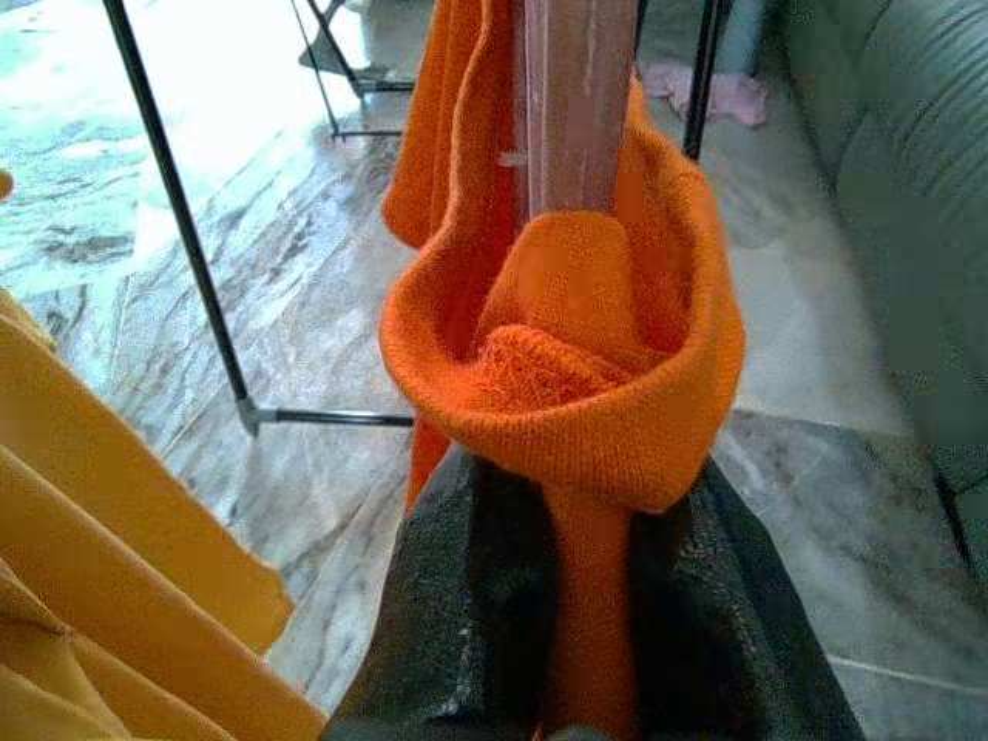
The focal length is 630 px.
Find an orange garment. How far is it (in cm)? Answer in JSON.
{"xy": [575, 348], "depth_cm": 6.4}
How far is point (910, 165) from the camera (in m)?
0.760
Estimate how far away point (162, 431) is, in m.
0.920
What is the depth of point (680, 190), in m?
0.068
